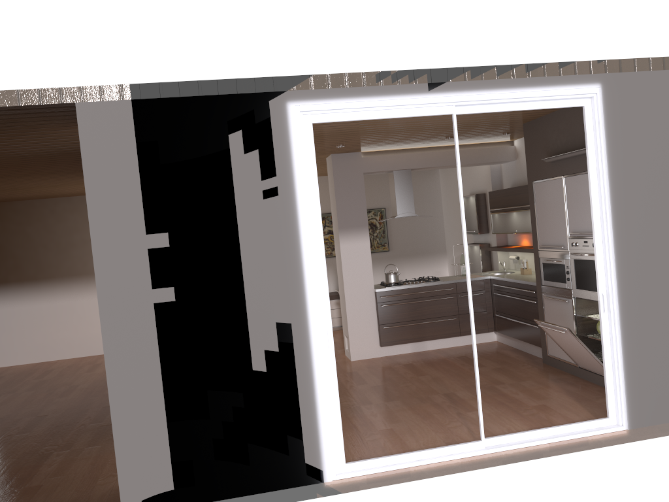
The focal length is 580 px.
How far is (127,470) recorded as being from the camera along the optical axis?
3788mm

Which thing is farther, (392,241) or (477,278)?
(392,241)

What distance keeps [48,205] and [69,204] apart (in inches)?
12.9

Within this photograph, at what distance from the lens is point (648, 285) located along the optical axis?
4.42 meters

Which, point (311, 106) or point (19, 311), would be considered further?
point (19, 311)

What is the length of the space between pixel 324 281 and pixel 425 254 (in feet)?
23.0

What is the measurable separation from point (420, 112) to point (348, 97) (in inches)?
21.0

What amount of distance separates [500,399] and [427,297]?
7.82 feet

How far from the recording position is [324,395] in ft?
13.2

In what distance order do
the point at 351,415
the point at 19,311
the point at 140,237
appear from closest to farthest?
the point at 140,237 < the point at 351,415 < the point at 19,311

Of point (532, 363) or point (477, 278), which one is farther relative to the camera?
point (477, 278)

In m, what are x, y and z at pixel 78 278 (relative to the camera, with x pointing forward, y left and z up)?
(9.74, 4.30, -0.47)

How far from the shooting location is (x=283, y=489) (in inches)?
156

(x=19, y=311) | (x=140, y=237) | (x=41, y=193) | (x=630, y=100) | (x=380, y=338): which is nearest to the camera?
(x=140, y=237)

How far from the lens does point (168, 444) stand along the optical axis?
383cm

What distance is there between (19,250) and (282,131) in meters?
7.48

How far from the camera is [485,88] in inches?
164

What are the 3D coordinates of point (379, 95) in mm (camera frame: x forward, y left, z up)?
(4029, -316, 1084)

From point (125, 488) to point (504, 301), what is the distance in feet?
17.0

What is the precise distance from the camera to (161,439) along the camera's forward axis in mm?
3819

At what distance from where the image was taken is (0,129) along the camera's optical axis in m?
4.24

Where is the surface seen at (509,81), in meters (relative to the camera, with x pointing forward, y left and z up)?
(4.19, -1.26, 1.23)

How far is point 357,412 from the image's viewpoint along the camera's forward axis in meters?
5.47
